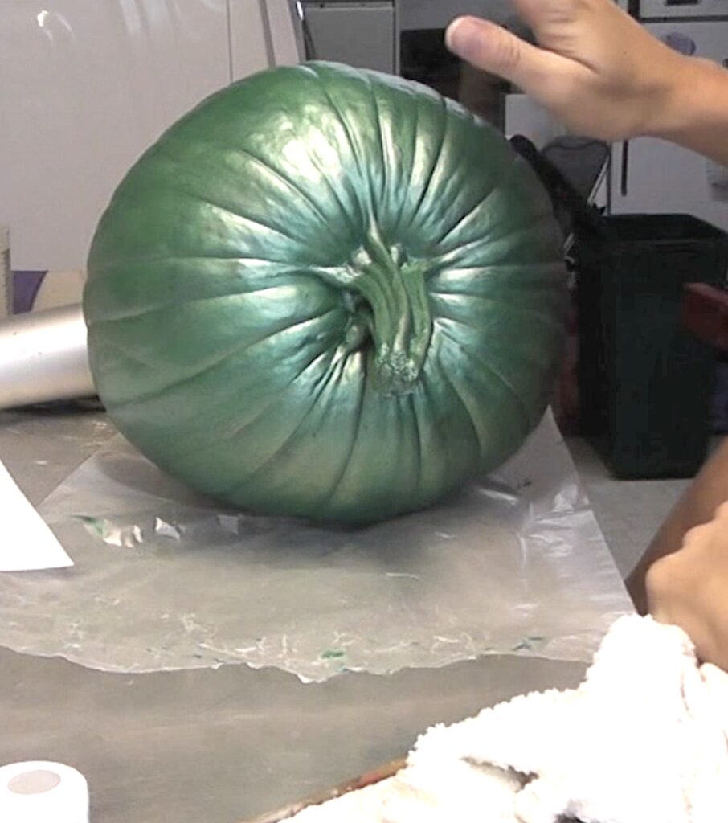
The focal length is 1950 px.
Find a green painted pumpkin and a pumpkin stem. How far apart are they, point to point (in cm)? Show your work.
Green painted pumpkin: at (327, 296), depth ≈ 118.5 cm
Pumpkin stem: at (390, 310), depth ≈ 114.5 cm
Difference in the image plane ≈ 3.9 cm
Depth difference = 118.5 − 114.5 = 4.0 cm
Straight-line distance = √(difference in the image plane² + depth difference²) = √(3.9² + 4.0²) = 5.6 cm
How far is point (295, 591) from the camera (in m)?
1.181
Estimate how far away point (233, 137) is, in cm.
120.5
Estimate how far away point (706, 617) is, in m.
1.018
